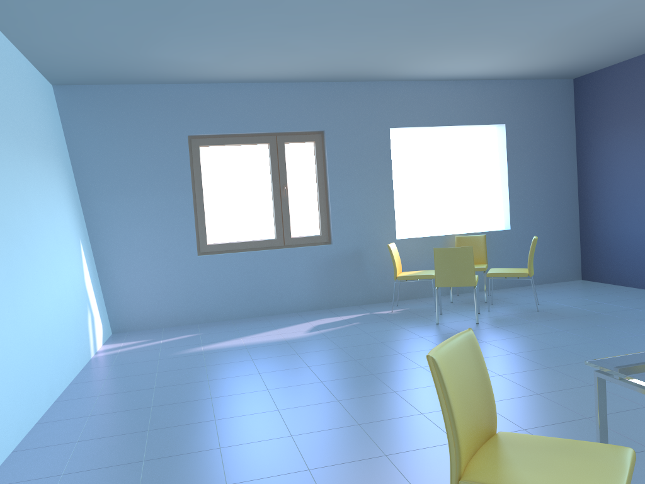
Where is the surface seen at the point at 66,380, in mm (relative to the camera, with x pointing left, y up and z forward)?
(1791, -967, 3908)

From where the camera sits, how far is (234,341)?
4.97 metres

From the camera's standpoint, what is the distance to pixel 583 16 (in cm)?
444

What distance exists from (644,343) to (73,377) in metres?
4.14

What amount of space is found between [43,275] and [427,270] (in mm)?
4203

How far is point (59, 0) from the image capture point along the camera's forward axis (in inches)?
135

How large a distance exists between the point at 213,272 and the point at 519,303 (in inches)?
126

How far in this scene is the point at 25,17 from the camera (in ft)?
12.0

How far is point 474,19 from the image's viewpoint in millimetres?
4346

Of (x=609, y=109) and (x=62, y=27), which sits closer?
(x=62, y=27)

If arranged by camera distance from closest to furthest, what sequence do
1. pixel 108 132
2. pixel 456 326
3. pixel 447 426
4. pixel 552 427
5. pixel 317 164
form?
1. pixel 447 426
2. pixel 552 427
3. pixel 456 326
4. pixel 108 132
5. pixel 317 164

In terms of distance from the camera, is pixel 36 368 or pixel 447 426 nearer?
pixel 447 426

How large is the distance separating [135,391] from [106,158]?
2.80 m

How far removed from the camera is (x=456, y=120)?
6.53 m

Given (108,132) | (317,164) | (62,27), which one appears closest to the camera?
(62,27)

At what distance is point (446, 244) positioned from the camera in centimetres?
656

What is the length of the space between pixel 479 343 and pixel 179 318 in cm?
312

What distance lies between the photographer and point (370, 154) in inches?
247

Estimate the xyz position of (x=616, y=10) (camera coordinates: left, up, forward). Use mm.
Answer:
(-2297, 1806, 4357)

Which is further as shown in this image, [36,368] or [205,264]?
[205,264]

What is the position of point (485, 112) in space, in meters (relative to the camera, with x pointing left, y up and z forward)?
(-1.93, 1.53, 6.62)

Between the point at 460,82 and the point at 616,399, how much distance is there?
447 cm

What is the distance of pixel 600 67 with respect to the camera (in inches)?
251
